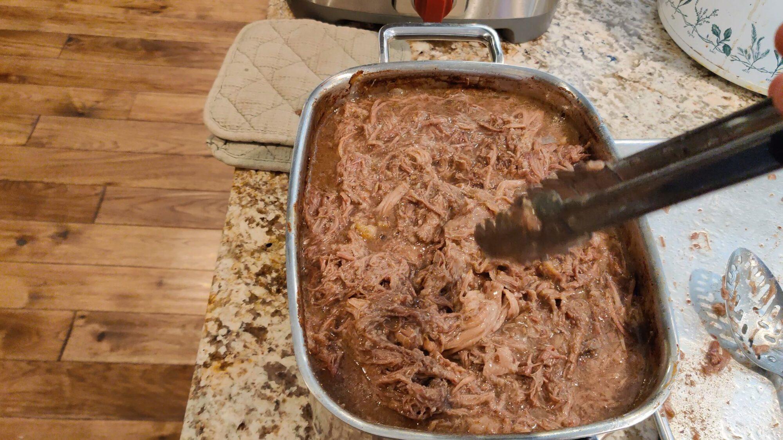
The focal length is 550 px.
what depth is the pan handle at <441, 35> at
A) 56.6 centimetres
B) 33.3 centimetres
C) 19.6 centimetres
=> A
Which sits further from the lens, the point at <350, 111> or the point at <41, 277>?
A) the point at <41, 277>
B) the point at <350, 111>
=> A
From the camera's point of view, is the beige pot holder at <278, 85> more than 30 centimetres away?
A) Yes
B) No
=> A
Distance of the point at <399, 123> from the lens?
A) 100.1 centimetres
B) 56.8 centimetres
=> B
Range to the point at <520, 52>?
A) 227.7 centimetres
B) 126.8 centimetres
C) 70.6 centimetres
=> C
Kindly provide the distance between the pan handle at <441, 35> and the beige pot holder at <278, 85>.
A) 32.8 centimetres
B) 19.3 centimetres
=> B
